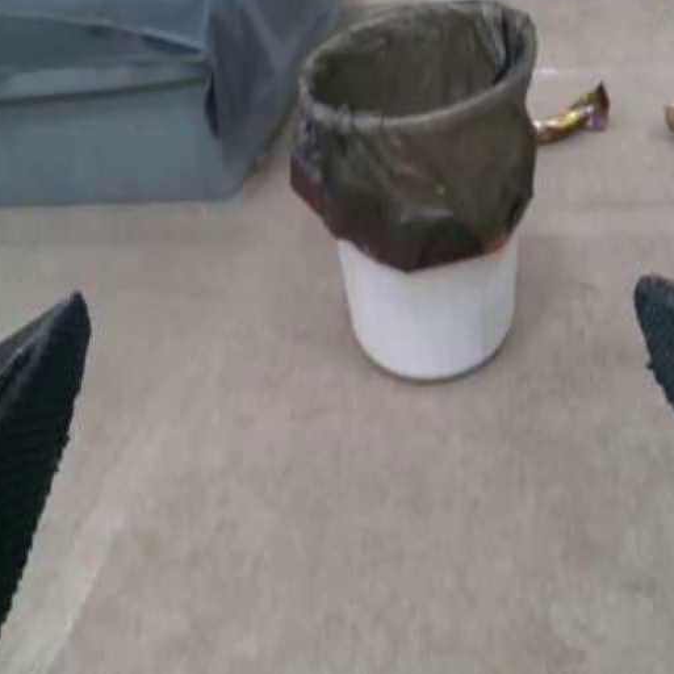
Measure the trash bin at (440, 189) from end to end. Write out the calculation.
Actual span: about 23.8 cm
Edges: (294, 188), (532, 191)
Apparent span = sqrt((532 - 294)^2 + (191 - 188)^2) = 238 px
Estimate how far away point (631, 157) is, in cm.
95.2
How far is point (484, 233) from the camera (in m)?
0.61
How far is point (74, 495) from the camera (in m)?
0.66
